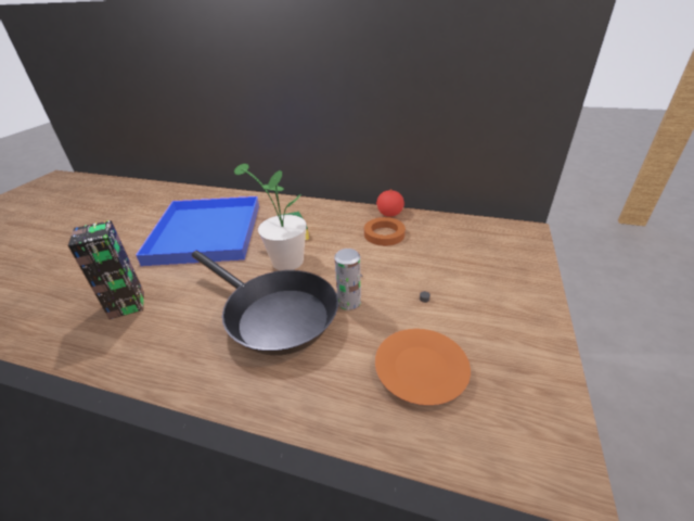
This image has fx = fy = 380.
1. Quick one: depth of the box seen at (107, 268)?
Around 0.774 m.
2. Quick one: depth of the tray seen at (201, 231)?
Around 1.123 m.
3. Quick one: depth of the pan seen at (275, 308)?
Around 0.841 m.
4. Quick one: depth of the spot at pixel (428, 381)?
Around 0.674 m.
5. Quick one: depth of the spot at pixel (84, 270)?
Around 0.758 m.
6. Quick one: depth of the spot at pixel (177, 210)?
Around 1.238 m.
